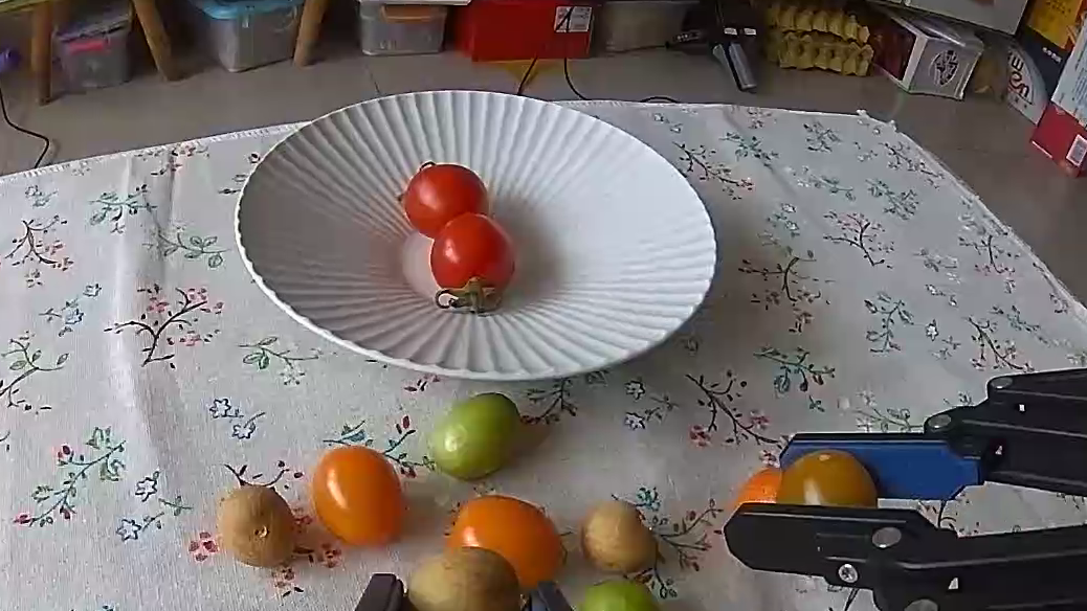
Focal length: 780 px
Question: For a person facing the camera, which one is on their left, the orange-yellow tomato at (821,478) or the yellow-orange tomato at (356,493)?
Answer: the orange-yellow tomato

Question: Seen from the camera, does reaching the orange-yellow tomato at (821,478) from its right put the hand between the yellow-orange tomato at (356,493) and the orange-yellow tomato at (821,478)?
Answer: no

